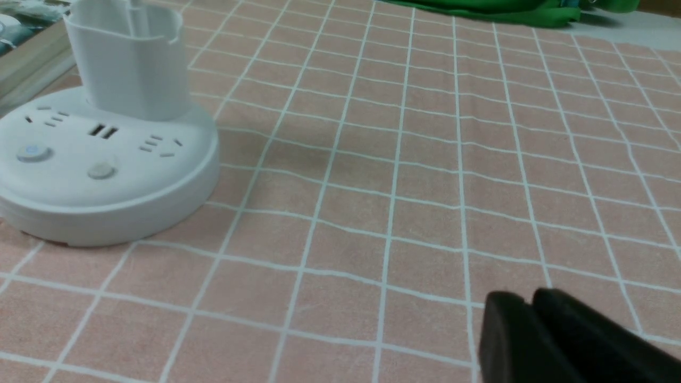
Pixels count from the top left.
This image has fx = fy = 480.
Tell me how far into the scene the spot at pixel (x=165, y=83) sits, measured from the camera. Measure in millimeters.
297mm.
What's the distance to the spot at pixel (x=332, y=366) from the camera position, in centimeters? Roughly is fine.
24cm.
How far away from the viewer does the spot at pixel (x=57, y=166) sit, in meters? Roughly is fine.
0.27m.
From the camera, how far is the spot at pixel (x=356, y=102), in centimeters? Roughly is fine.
42cm.
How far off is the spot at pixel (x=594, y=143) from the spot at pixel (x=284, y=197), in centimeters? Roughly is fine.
27cm.
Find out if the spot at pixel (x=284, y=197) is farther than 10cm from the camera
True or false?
True.
